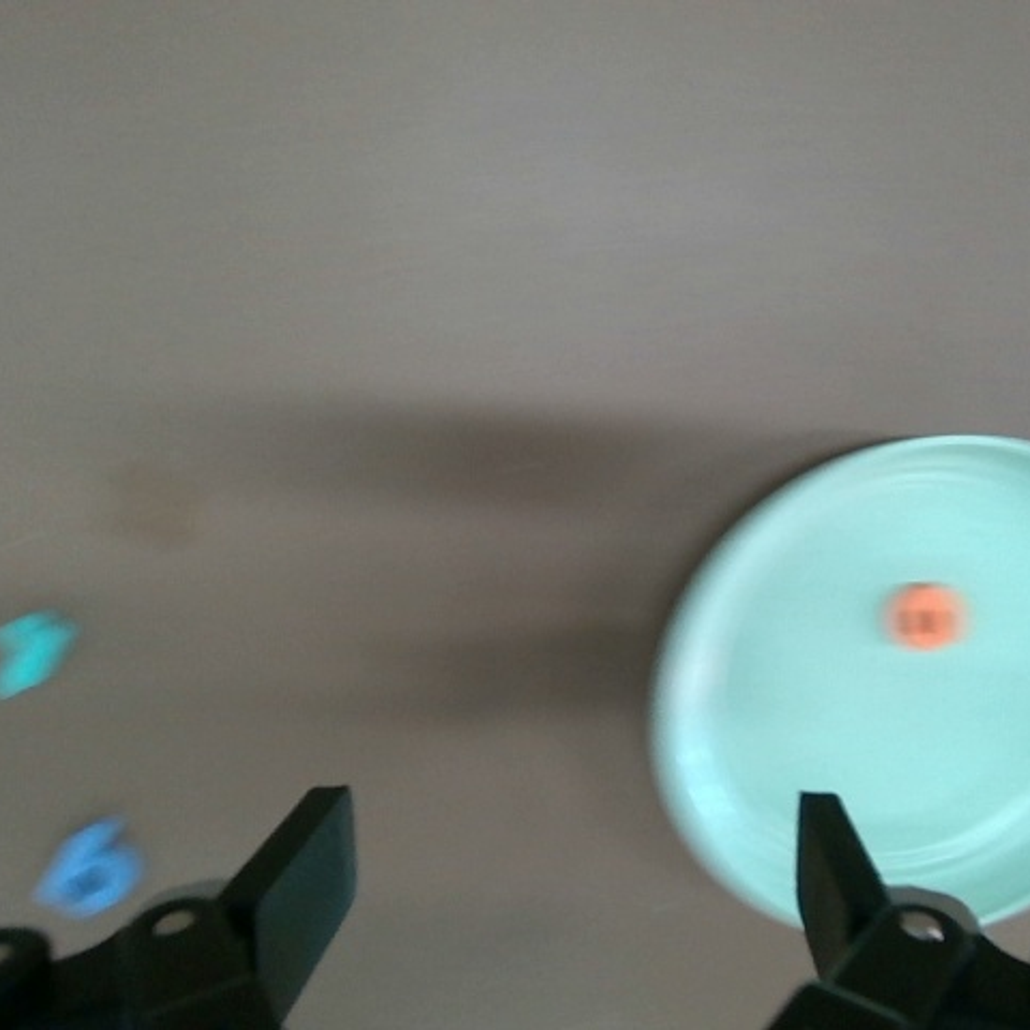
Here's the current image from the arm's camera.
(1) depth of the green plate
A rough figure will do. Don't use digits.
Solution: Thirteen inches.
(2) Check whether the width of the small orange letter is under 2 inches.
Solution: Yes.
